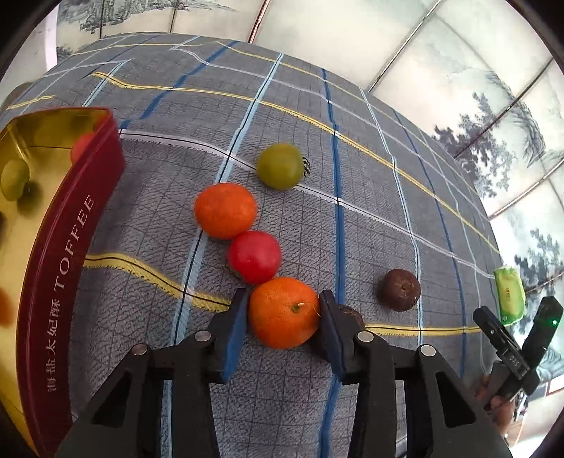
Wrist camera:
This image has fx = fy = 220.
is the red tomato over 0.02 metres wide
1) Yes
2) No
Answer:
1
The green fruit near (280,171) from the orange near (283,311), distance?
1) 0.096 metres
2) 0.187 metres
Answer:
1
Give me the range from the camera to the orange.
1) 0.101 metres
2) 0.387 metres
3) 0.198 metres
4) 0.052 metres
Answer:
1
